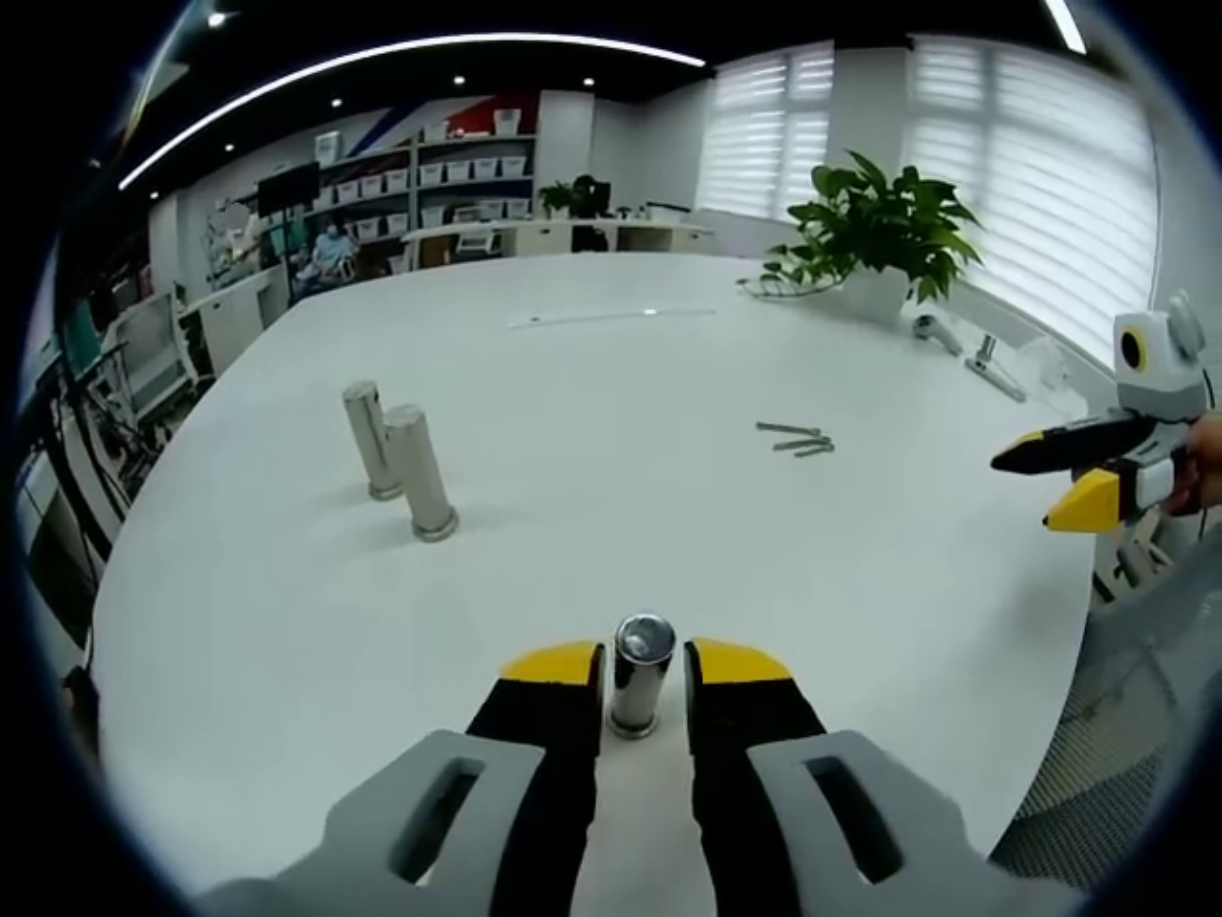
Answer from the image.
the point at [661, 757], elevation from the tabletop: 0.0 centimetres.
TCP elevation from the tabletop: 2.8 centimetres.
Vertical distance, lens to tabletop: 14.4 centimetres.
